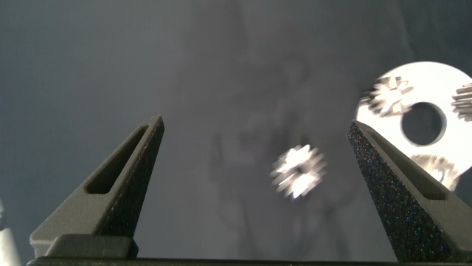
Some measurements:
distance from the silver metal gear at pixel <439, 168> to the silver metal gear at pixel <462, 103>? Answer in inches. 3.0 inches.
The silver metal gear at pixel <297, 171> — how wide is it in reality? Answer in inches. 2.7 inches.
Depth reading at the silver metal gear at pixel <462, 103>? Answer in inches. 10.5 inches.
